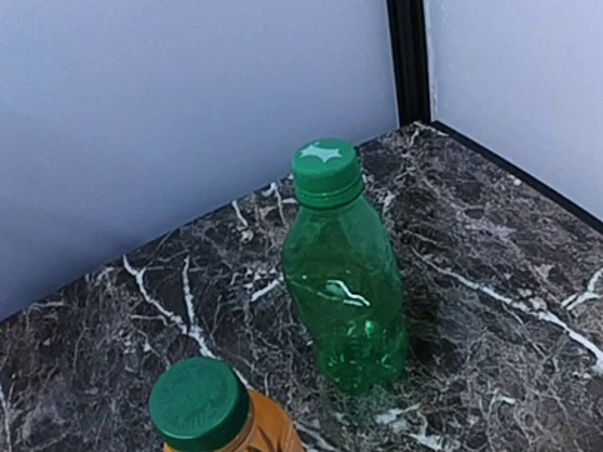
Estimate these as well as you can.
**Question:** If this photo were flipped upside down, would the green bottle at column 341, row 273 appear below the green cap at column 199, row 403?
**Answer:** yes

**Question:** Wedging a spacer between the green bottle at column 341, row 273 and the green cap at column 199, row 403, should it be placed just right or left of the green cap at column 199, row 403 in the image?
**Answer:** right

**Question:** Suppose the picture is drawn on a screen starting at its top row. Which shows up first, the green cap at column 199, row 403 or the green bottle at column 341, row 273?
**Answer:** the green bottle

